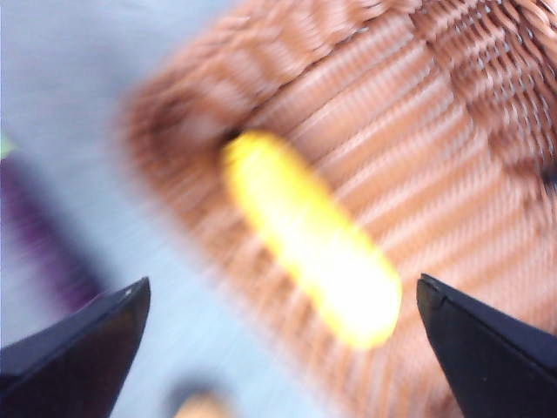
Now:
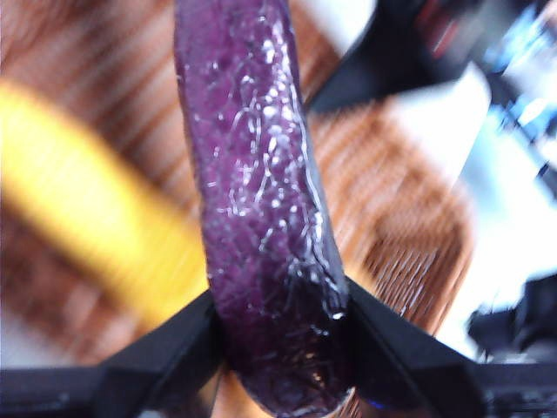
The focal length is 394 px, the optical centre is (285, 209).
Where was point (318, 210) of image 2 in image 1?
moved
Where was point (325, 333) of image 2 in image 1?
moved
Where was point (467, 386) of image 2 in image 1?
on the gripper
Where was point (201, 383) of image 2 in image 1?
on the gripper
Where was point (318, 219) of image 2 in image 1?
moved
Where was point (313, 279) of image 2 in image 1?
moved
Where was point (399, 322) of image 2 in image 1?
on the gripper
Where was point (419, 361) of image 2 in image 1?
on the gripper
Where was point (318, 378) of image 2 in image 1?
moved
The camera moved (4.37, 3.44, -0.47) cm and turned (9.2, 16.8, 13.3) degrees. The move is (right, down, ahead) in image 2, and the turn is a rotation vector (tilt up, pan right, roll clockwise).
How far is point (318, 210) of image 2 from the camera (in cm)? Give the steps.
In image 1: it moved, so can't triangulate
Depth by eye ≈ 9.6 cm
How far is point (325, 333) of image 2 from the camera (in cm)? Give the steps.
In image 1: it moved, so can't triangulate
Depth by eye ≈ 9.5 cm
